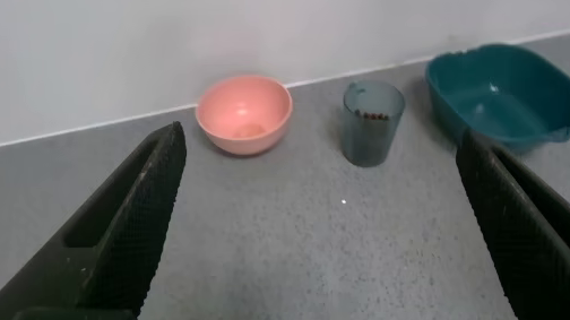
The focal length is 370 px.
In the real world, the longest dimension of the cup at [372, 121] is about 5.0 inches.
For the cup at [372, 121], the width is 2.9 inches.
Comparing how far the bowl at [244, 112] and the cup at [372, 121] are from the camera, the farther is the bowl.
